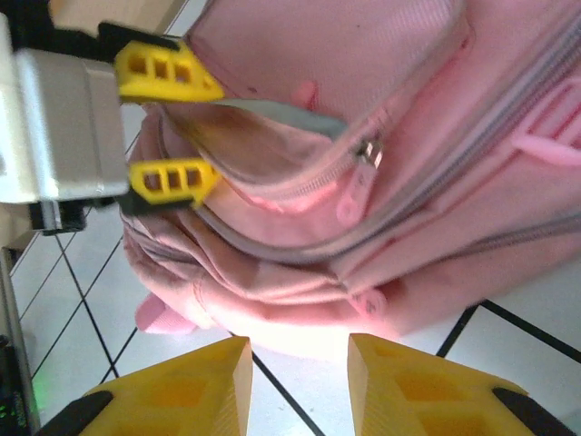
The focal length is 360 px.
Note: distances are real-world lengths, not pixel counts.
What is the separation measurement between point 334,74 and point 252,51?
0.07 metres

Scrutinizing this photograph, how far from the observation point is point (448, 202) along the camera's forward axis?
0.15 metres

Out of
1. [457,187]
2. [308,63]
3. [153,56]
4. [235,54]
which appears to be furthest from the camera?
[235,54]

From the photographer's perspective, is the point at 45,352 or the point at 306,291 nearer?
the point at 306,291

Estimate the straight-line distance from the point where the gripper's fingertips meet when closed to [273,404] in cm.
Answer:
12.8

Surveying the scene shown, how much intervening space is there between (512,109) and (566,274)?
0.234ft

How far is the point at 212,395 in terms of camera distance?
0.06 meters

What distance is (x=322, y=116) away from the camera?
183 millimetres

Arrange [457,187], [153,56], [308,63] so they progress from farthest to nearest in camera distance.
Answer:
[308,63], [153,56], [457,187]

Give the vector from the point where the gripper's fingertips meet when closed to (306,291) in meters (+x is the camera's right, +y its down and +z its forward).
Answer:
(0.005, -0.003, 0.069)

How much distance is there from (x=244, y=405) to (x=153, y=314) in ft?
0.62

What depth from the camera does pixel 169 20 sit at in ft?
1.66

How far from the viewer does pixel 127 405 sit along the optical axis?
0.06m

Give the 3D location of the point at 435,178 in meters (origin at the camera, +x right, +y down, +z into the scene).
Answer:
(0.060, -0.018, 0.149)

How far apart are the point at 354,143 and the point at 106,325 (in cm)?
28.3

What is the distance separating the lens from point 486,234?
143mm

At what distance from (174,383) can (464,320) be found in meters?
0.14

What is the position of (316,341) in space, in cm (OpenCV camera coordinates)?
(1.2, 5.7, 17.1)

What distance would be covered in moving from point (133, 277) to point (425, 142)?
0.28 meters

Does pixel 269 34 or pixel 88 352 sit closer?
pixel 269 34

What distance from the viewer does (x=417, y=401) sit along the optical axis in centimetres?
6.0

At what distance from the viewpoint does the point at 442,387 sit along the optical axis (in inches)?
2.71

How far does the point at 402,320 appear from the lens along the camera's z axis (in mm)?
158

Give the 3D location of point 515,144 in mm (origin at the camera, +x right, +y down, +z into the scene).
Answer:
(88, -30, 139)

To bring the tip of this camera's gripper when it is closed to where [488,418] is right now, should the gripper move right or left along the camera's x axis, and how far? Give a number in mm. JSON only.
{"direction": "right", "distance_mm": 29}

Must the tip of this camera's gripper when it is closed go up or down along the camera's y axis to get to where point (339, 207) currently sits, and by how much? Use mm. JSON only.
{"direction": "up", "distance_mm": 41}
